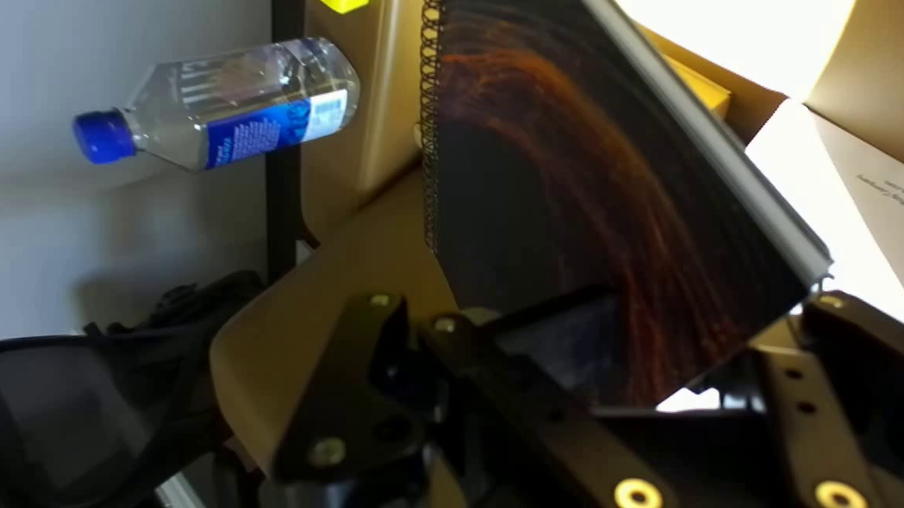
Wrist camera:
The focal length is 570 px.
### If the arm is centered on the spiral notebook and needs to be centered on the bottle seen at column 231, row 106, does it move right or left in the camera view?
Left.

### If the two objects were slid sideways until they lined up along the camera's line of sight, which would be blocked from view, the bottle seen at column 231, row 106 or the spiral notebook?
The bottle.

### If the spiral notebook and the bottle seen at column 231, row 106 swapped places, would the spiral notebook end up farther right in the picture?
No.

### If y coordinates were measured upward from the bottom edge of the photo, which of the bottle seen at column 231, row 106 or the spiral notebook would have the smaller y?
The spiral notebook.

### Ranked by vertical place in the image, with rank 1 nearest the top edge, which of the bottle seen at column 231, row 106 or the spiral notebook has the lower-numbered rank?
The bottle.

